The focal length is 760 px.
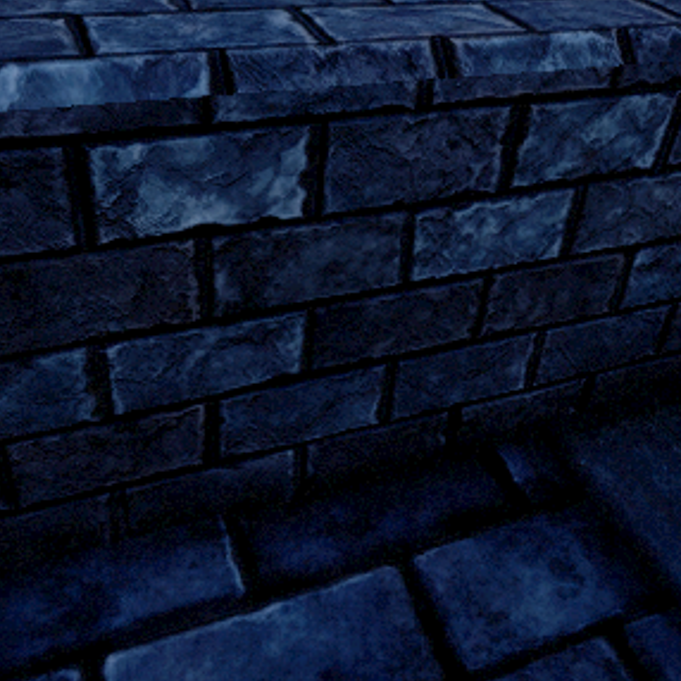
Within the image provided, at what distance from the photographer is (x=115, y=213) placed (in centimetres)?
117

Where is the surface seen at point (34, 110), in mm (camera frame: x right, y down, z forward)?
(-423, -322, 1029)

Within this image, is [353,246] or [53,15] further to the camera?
[353,246]

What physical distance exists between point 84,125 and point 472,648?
1173mm

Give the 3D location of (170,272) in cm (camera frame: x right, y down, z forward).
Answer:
(-28, -12, 128)

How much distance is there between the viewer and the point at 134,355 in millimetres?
1362

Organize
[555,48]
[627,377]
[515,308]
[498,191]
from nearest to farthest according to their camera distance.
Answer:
1. [555,48]
2. [498,191]
3. [515,308]
4. [627,377]

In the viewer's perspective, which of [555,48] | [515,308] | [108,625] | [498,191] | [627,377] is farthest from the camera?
[627,377]

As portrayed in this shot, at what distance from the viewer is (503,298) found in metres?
1.62

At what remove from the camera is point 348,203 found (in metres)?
1.32

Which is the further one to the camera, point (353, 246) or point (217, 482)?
point (217, 482)

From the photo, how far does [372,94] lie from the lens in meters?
1.20

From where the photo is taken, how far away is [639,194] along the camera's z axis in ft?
5.15

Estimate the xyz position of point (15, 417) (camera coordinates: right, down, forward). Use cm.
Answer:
(-56, 12, 136)

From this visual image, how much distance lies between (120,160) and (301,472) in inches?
33.9

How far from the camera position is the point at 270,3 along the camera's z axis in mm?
1328

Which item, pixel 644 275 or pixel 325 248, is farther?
pixel 644 275

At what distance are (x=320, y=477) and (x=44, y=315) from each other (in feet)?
2.50

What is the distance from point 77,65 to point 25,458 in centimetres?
73

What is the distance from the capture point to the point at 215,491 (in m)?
1.67

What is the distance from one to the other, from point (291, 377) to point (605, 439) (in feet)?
2.83

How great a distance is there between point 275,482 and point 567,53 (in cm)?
107

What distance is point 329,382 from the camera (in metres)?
1.59
